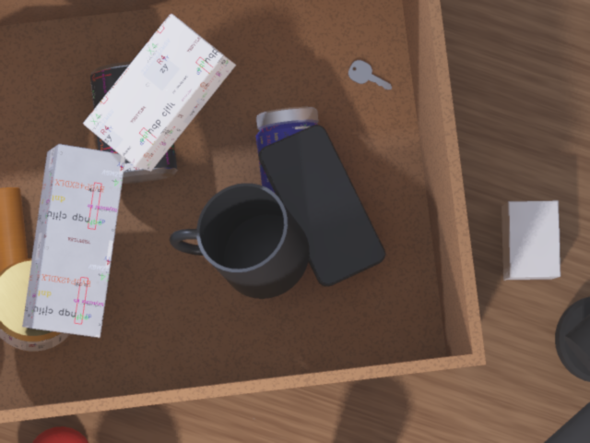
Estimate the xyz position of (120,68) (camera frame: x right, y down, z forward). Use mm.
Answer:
(-167, -146, 1798)

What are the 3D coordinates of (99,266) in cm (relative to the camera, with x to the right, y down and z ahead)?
(-17.6, 4.0, 168.8)

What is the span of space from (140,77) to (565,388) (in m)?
0.54

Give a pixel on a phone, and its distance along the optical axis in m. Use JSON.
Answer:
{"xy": [323, 204], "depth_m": 1.792}

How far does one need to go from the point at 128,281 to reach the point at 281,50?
277mm

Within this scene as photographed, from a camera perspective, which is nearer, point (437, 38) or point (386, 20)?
point (437, 38)

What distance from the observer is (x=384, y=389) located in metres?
1.86

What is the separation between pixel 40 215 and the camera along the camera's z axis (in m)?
1.75

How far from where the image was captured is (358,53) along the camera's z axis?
1.88 meters

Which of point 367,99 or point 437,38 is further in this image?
point 367,99

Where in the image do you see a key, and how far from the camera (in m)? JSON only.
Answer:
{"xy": [365, 75], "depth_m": 1.875}

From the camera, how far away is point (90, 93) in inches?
73.62

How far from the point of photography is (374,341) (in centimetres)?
185.7

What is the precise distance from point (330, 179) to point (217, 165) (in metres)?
0.13

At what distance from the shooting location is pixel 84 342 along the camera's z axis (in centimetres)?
185.0

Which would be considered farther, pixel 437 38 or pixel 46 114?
pixel 46 114

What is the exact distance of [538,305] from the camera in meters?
1.87

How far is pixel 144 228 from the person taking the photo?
186.0 centimetres

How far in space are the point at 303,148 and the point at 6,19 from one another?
1.057ft
